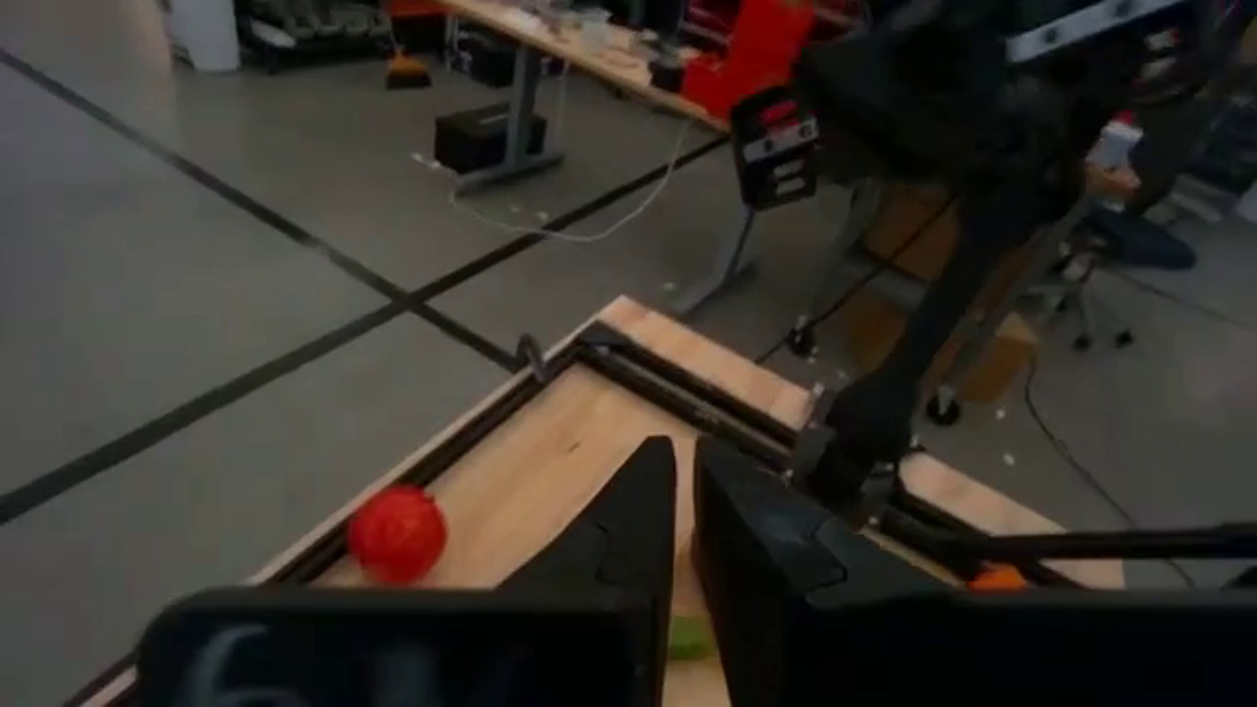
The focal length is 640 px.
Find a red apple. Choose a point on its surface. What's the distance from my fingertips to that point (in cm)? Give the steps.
Where the fingertips would meet: at (692, 470), depth: about 11.0 cm
Red apple: at (395, 531), depth: about 51.9 cm
Forward = object depth - fingertip depth = 51.9 - 11.0 = 40.9 cm
Right of the fingertips: about -20.5 cm
Down from the fingertips: about 12.2 cm
Distance = sqrt(forward^2 + right^2 + down^2) = sqrt(40.9^2 + (-20.5)^2 + 12.2^2) = 47.3 cm
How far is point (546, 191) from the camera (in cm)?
314.7
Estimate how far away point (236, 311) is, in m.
1.988
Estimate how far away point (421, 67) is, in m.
3.958
